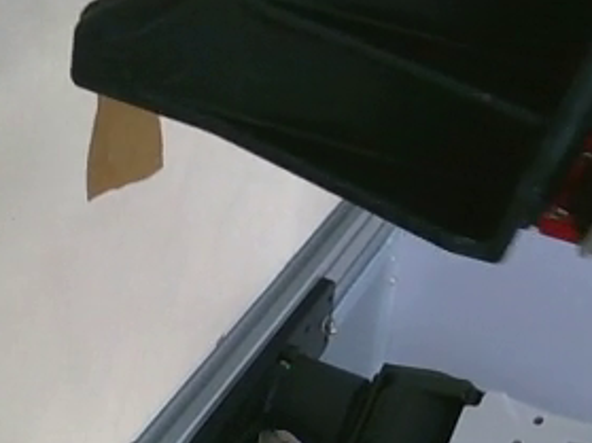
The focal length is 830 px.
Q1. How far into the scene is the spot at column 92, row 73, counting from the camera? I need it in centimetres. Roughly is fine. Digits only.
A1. 14

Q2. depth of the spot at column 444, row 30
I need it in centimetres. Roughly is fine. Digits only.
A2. 13

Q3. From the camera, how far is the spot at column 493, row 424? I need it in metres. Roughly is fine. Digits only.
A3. 0.48

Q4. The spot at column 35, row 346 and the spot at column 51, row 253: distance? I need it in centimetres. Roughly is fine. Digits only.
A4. 4

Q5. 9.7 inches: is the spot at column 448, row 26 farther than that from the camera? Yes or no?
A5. No.

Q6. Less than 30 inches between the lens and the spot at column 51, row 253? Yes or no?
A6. Yes.

